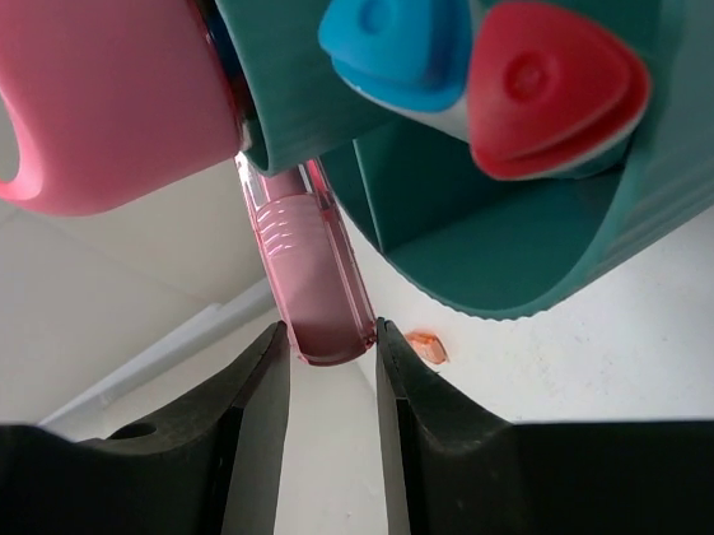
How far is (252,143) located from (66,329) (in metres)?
0.871

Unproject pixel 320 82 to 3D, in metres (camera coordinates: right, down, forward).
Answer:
(-0.006, -0.028, 0.075)

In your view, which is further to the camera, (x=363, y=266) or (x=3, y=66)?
(x=363, y=266)

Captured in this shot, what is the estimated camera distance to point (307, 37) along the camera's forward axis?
0.069 meters

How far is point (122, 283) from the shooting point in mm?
810

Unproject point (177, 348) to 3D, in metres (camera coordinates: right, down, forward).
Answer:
(-0.396, 0.178, 1.104)

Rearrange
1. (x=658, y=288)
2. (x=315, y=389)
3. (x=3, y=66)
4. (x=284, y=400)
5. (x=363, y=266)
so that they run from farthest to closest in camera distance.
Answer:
(x=315, y=389), (x=363, y=266), (x=658, y=288), (x=284, y=400), (x=3, y=66)

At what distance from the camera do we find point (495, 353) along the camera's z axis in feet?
1.195

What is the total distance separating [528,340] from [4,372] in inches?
33.52

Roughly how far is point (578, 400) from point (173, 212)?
24.85 inches

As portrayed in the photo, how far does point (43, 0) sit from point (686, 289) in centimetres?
19.6

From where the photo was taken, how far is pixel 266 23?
0.216 ft

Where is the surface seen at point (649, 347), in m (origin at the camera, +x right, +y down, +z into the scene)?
(0.121, 0.033, 0.208)

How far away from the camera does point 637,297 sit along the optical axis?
200mm

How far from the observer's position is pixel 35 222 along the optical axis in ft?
1.991

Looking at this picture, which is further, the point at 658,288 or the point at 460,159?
the point at 658,288

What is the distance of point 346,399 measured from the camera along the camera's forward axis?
1052mm

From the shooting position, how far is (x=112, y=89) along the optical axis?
2.76 inches

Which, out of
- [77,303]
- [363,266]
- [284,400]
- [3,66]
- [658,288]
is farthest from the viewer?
[77,303]

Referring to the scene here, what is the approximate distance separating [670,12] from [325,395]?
106.4 centimetres

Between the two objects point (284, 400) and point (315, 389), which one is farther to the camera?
point (315, 389)

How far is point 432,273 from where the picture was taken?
0.127 meters

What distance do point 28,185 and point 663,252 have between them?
0.187 meters
